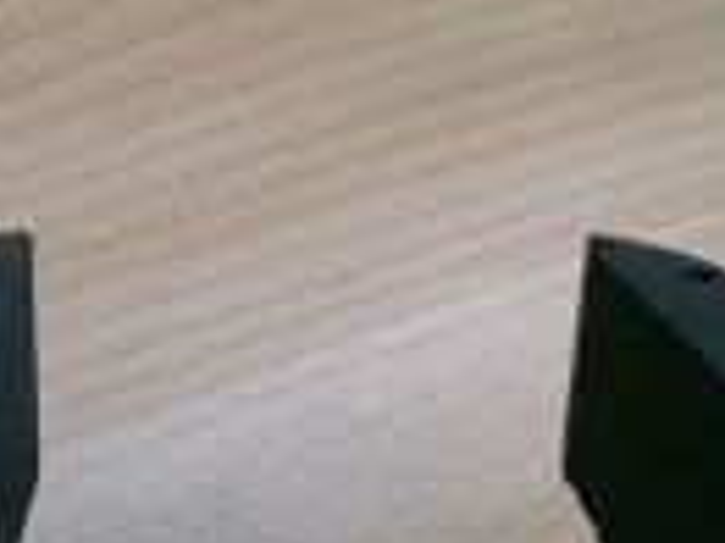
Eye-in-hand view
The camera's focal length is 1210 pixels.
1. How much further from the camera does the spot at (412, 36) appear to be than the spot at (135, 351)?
Relative to the camera, the spot at (412, 36) is deeper than the spot at (135, 351) by 51mm.
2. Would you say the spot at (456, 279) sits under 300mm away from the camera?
yes
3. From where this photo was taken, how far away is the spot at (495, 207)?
The spot at (495, 207) sits 182mm from the camera.
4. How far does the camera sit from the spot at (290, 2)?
The distance between the camera and the spot at (290, 2) comes out to 198mm.
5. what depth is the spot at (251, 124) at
From the viewpoint of this photo, the spot at (251, 124) is 179mm away.
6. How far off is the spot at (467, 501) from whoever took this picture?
The depth of the spot at (467, 501) is 151mm.
